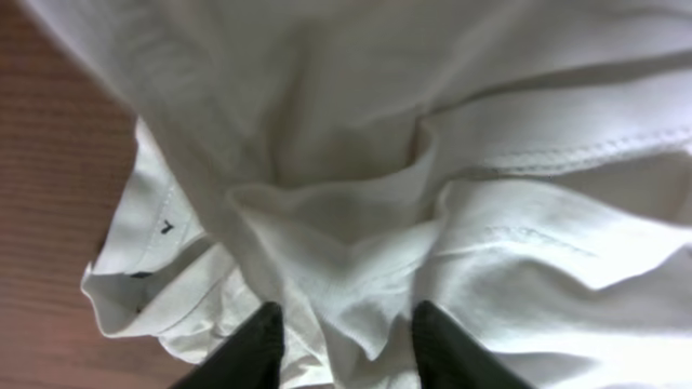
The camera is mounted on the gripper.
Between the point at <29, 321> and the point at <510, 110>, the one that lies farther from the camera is the point at <29, 321>.
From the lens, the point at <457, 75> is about 7.4 centimeters away.
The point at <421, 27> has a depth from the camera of 7.2 centimeters.
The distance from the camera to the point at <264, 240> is 8.4 centimeters.
